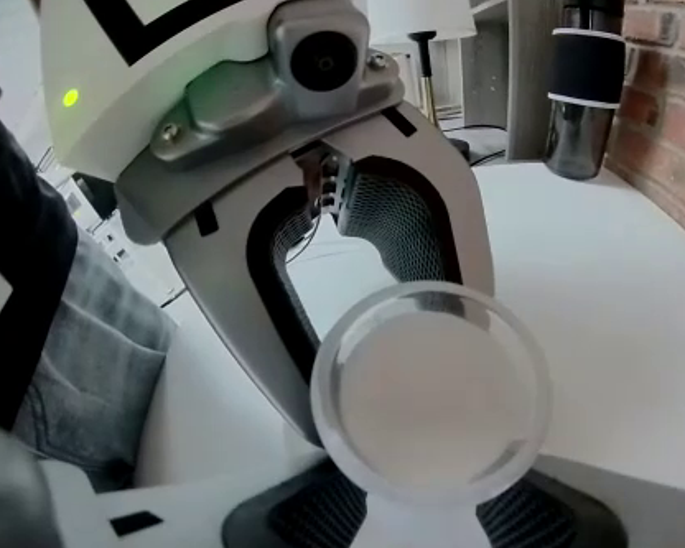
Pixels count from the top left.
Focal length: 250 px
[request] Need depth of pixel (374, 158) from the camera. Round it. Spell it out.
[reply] Eleven centimetres.
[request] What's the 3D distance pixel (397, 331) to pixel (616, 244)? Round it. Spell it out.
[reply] Twenty-six centimetres.
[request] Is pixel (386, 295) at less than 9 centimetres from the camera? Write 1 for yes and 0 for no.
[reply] 1
